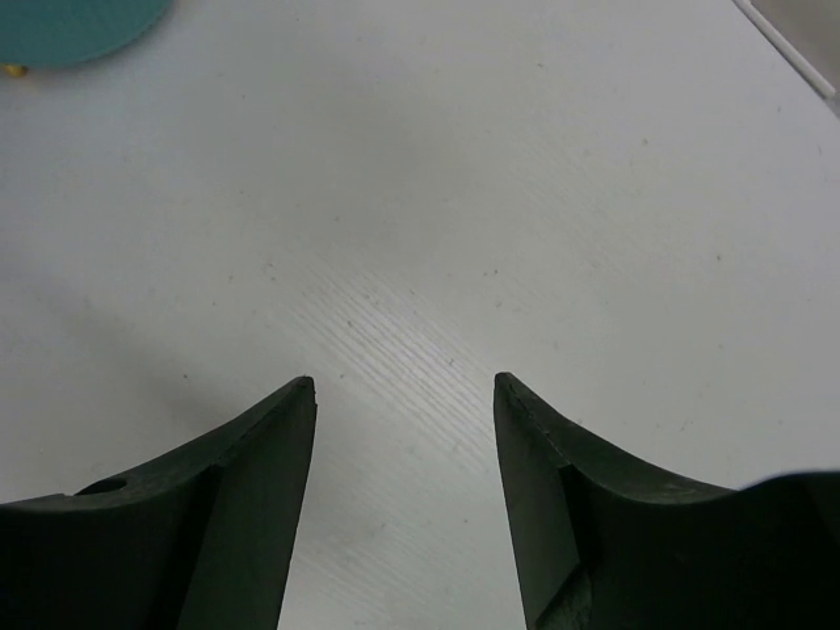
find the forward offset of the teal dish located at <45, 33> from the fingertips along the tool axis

16.6 cm

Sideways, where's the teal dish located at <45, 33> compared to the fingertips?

16.4 cm left

